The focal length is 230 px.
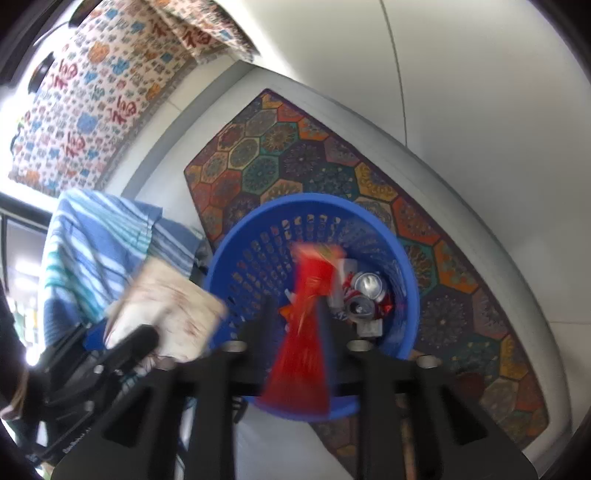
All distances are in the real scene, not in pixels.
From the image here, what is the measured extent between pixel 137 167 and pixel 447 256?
3.975 feet

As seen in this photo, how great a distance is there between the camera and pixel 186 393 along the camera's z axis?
66mm

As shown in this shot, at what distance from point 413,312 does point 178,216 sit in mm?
780

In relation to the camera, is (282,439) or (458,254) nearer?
(458,254)

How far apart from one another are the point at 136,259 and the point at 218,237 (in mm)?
310

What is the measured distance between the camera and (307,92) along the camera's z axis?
0.620 meters

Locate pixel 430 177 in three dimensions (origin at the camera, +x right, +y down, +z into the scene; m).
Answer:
(0.297, -0.148, 0.410)

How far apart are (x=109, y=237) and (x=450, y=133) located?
0.530 metres

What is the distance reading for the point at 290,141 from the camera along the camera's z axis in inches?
23.55

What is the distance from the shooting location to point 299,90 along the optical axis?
25.07 inches

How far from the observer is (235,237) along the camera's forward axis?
0.919 feet

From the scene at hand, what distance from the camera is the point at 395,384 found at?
0.208ft

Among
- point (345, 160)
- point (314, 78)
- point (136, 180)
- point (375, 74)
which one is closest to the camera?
point (375, 74)

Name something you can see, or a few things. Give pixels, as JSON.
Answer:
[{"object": "blue mesh basket", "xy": [314, 201]}, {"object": "red wrapper", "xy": [307, 332]}]

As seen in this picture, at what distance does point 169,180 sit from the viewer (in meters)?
0.834

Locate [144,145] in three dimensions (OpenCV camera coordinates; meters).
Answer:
(-0.664, -0.451, 0.791)

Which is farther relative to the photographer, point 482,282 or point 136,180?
point 136,180

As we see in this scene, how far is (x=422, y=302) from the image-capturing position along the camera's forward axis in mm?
372
